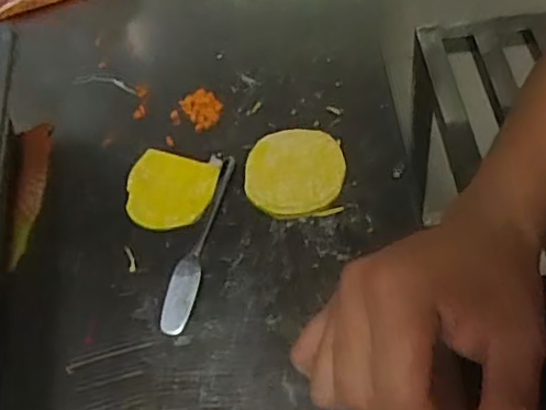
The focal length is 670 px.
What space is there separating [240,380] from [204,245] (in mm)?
97

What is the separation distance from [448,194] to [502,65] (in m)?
0.20

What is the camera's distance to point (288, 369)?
394 mm

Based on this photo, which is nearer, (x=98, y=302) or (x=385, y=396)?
(x=385, y=396)

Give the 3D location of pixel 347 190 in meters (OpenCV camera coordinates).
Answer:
(0.053, -0.010, 0.468)

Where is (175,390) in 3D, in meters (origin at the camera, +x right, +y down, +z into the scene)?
(-0.056, 0.108, 0.396)

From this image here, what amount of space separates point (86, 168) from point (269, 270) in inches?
7.45

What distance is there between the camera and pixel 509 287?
10.36 inches

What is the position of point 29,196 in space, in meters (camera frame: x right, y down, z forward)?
(-0.179, -0.007, 0.501)

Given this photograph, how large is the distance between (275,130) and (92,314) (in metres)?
0.19

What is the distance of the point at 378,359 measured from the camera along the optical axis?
26.0cm

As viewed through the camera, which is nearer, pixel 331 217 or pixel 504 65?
pixel 331 217

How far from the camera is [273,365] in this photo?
0.40 metres

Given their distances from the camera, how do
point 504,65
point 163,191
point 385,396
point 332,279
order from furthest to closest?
point 504,65 → point 163,191 → point 332,279 → point 385,396

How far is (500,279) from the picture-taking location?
26.4cm

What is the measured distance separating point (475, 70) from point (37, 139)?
0.61 meters

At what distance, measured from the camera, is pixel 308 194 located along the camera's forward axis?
0.47m

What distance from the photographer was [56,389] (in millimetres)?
404

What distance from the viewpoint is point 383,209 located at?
45.6 centimetres

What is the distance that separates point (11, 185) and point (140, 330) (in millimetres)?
161

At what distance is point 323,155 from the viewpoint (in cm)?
48.7

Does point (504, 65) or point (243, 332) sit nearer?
point (243, 332)

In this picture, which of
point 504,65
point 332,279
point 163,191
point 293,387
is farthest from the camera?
point 504,65
